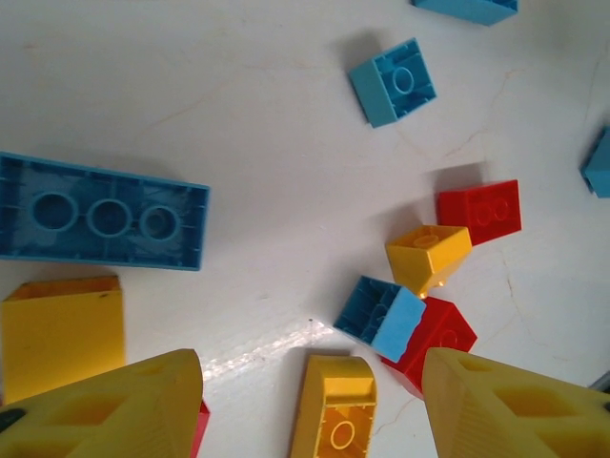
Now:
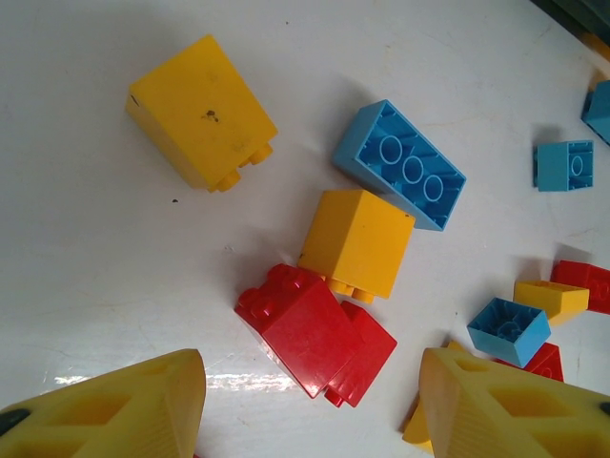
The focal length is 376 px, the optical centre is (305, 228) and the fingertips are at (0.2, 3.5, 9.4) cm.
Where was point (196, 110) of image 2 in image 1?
out of view
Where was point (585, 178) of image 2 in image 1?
[425, 89]
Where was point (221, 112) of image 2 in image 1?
out of view
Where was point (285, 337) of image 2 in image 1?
out of view
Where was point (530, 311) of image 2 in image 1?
[392, 289]
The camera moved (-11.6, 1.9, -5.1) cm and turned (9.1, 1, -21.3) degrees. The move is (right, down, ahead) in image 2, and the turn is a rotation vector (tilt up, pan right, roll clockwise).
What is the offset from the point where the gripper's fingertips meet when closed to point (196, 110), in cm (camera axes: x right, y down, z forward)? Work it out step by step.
Match in image 1: out of view, so can't triangulate
Depth ≈ 11.9 cm
Right of the camera = (x - centre x) × depth / focal length = (196 - 305) × 11.9 / 376 = -3.4 cm
Down from the camera = (y - centre y) × depth / focal length = (110 - 228) × 11.9 / 376 = -3.7 cm
From the fingertips = (right, down, depth) - fingertips = (-3.4, -3.7, 11.9) - (0.2, 3.5, 9.4) = (-3.6, -7.2, 2.5) cm
Is that point where the fingertips would close? no
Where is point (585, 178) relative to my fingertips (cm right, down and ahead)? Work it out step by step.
Match in image 1: (425, 89)
Lens distortion: small
With the camera's turn undone = (425, 89) rotated by (-9.1, -1, 21.3) degrees = (444, 202)
Disparity in x = 444 - 585 = -141 px
Pixels from centre = 444 - 305 = 139 px
Depth = (focal length × move right - pixels from centre × move ahead) / disparity = (376 × (-11.6) - 139 × (-5.1)) / (-141) = (-4361.6 - (-708.9)) / (-141) = -3652.7 / (-141) = 25.9 cm
Right of the camera ≈ 19.6 cm
Down from the camera ≈ -3.5 cm
From the fingertips = (right, down, depth) - fingertips = (19.6, -3.5, 25.9) - (0.2, 3.5, 9.4) = (19.4, -7.0, 16.5) cm
Is that point where the fingertips would close? no
